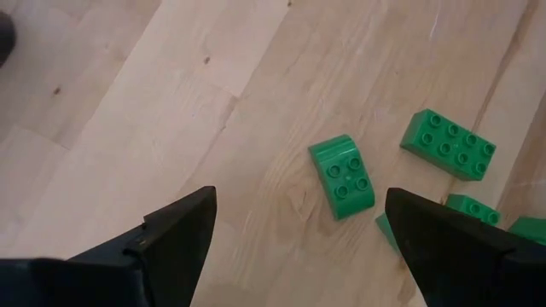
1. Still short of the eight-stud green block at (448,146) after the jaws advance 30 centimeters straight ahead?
no
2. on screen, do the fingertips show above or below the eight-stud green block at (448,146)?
below
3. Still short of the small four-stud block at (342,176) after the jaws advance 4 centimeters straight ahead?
yes
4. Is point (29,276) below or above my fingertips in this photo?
below
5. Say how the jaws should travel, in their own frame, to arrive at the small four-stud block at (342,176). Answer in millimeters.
right: 40 millimeters; down: 29 millimeters; forward: 93 millimeters
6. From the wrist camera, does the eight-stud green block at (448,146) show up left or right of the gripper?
right
